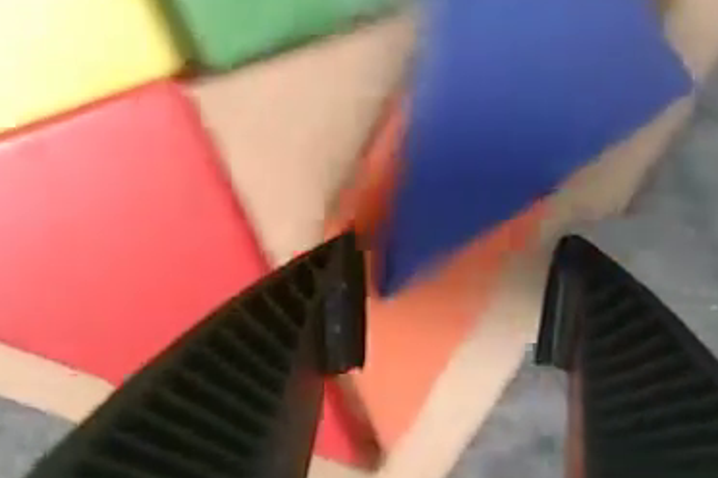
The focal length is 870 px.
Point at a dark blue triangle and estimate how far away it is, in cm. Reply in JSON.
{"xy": [547, 60], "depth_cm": 9.8}
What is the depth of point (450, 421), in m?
0.131
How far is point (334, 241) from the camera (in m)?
0.117
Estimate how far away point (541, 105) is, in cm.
10.0
